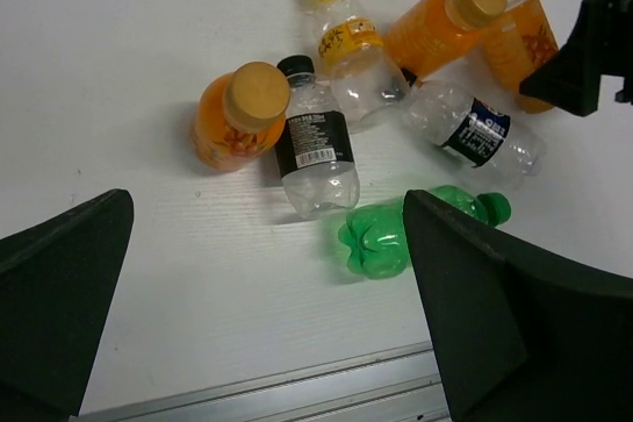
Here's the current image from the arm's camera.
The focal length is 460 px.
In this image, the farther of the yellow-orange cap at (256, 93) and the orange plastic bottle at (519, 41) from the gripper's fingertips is the orange plastic bottle.
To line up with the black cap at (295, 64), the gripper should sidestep right.
